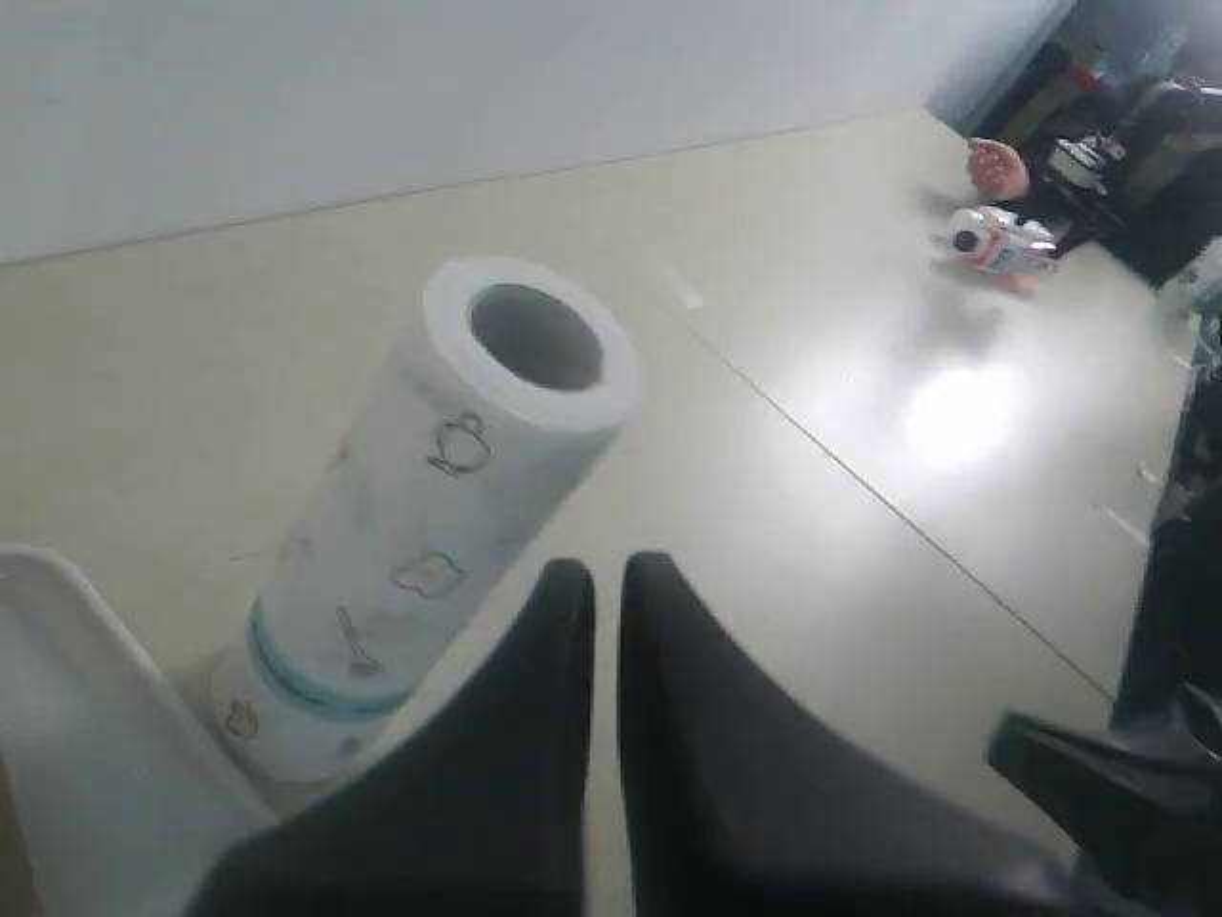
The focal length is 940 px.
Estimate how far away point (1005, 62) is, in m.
1.925
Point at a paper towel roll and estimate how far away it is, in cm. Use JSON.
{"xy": [503, 392], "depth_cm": 27.5}
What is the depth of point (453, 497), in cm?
29.1
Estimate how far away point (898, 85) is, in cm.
152.0
